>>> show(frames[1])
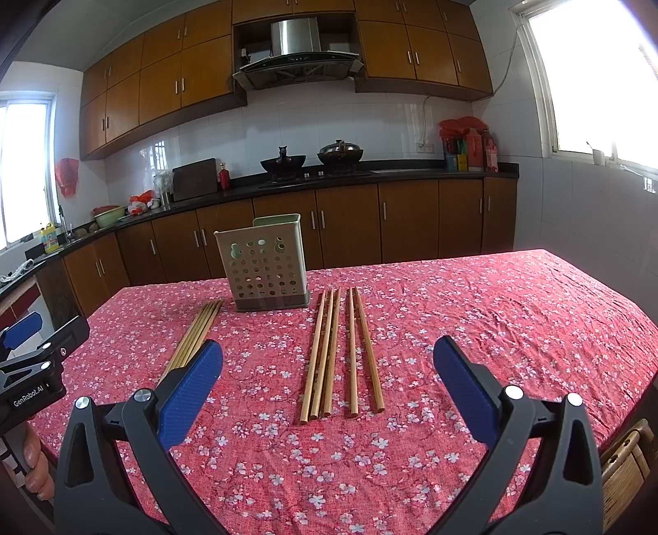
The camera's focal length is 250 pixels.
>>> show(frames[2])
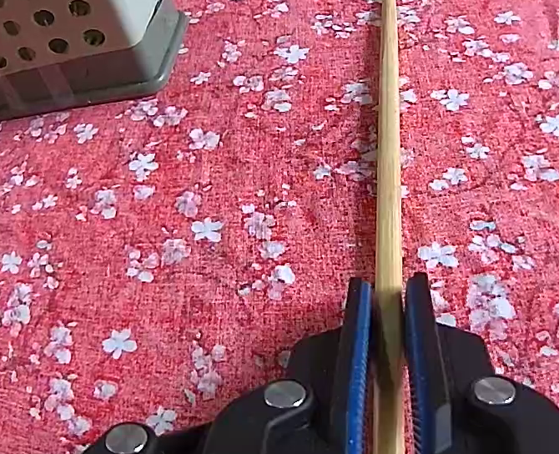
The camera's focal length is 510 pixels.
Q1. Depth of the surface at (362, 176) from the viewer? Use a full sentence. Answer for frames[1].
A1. The z-distance from the camera to the surface at (362, 176) is 142.6 cm.

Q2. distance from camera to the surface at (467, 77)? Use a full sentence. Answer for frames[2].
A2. The surface at (467, 77) has a depth from the camera of 17.1 cm.

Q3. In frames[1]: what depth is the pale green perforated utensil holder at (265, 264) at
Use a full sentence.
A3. Seen from the camera, the pale green perforated utensil holder at (265, 264) lies at a depth of 38.0 cm.

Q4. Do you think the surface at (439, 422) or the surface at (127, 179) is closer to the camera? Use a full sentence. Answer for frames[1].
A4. In the comparison between the surface at (439, 422) and the surface at (127, 179), the closer to the camera is the surface at (439, 422).

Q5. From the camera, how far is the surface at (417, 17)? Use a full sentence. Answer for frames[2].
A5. Seen from the camera, the surface at (417, 17) lies at a depth of 19.6 cm.

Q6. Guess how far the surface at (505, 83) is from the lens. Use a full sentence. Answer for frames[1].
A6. As far as I can tell, the surface at (505, 83) is 119.8 cm from the camera.

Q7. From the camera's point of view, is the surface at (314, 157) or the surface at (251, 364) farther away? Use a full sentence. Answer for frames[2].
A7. Checking the surface at (251, 364) against the surface at (314, 157), the farther from the camera turns out to be the surface at (314, 157).

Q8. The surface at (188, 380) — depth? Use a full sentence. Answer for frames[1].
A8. The distance between the camera and the surface at (188, 380) comes out to 7.7 cm.

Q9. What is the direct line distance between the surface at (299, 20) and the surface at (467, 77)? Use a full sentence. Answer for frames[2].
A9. Measured in 3D, the distance from the surface at (299, 20) to the surface at (467, 77) is 8.0 cm.

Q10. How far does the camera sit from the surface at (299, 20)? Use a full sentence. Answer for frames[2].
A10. From the lens, the surface at (299, 20) is about 21.0 cm away.

